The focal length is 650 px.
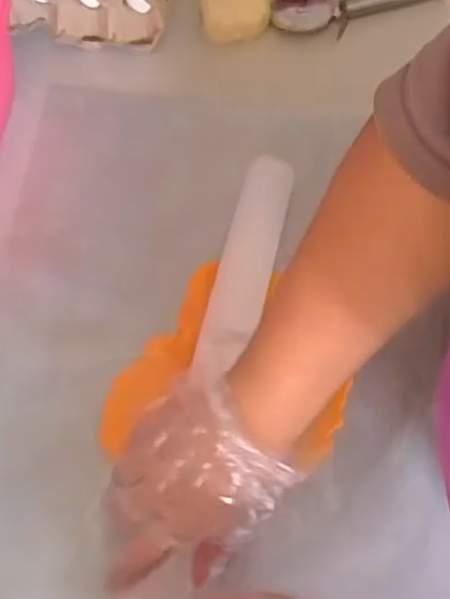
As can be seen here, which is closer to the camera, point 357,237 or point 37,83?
point 357,237

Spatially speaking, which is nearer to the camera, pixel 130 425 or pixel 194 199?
pixel 130 425

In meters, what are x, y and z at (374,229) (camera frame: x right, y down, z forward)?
(0.080, -0.038, 0.345)

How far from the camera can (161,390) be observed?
454 mm

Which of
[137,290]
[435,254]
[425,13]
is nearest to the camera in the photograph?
[435,254]

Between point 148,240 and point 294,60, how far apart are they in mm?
218

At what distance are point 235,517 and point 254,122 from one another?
310mm

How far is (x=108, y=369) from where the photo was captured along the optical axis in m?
0.50

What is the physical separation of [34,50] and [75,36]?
0.142ft

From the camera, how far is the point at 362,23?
1.935ft

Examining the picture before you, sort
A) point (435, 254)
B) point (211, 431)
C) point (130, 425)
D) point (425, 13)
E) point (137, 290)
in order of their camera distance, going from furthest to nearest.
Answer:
point (425, 13) → point (137, 290) → point (130, 425) → point (211, 431) → point (435, 254)

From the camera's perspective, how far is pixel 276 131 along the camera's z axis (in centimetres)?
54.3

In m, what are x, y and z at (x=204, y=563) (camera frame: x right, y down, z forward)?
(-0.012, 0.160, 0.437)

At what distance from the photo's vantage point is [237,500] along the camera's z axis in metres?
0.41

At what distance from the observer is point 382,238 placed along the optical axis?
345 mm

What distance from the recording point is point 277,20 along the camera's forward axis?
58.5 cm

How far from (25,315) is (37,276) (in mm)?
33

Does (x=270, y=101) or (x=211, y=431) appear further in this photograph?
(x=270, y=101)

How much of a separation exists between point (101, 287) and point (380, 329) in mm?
245

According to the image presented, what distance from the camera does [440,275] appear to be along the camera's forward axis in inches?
13.61

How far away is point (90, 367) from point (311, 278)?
8.27 inches

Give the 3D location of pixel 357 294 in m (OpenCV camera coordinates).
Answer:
(0.073, -0.003, 0.359)

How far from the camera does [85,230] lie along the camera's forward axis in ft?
1.75
